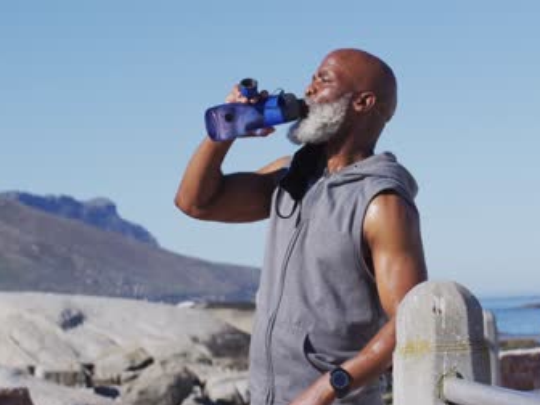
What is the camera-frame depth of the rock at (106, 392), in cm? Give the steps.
Edges: (93, 388), (120, 393)
Actual size parallel to the image plane ~ 28.7 cm
Apparent size = sqrt((120 - 93)**2 + (393 - 388)**2) = 27 px
Focal length ~ 1400 px
Depth = focal length * actual size / apparent size = 1400 * 28.7 / 27 = 1488.1 cm
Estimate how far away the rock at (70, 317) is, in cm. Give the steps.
Edges: (58, 318), (85, 318)
Actual size parallel to the image plane ~ 34.1 cm
Apparent size = 85 - 58 = 27 px
Depth = focal length * actual size / apparent size = 1400 * 34.1 / 27 = 1768.1 cm
